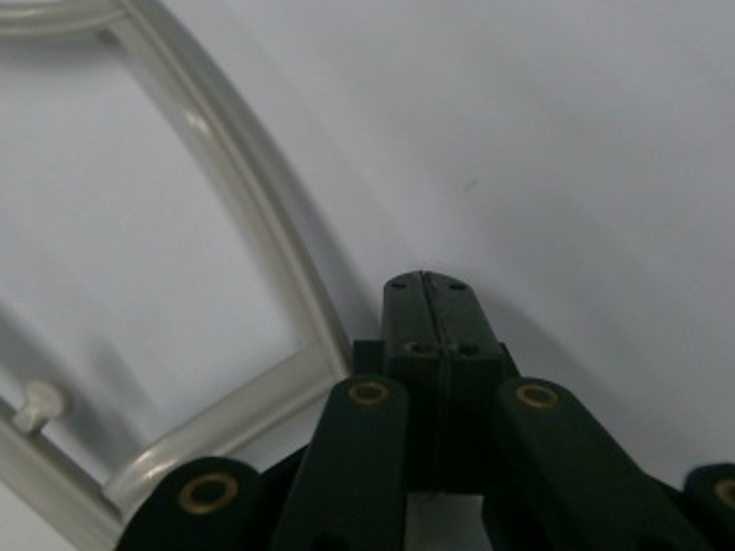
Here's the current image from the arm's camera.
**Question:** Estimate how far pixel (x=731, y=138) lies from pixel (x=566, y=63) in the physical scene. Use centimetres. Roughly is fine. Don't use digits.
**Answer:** Four centimetres.

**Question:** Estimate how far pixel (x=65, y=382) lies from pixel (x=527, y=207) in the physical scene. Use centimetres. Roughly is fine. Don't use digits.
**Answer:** Twelve centimetres.

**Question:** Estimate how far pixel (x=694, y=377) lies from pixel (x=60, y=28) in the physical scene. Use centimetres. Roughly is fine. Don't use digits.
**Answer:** Seventeen centimetres.

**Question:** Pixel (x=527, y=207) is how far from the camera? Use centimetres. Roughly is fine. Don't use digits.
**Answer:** Twelve centimetres.

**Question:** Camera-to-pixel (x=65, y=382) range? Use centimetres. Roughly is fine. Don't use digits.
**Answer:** Twelve centimetres.

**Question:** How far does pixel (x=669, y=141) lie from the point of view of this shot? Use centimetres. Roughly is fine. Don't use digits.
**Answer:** Twelve centimetres.

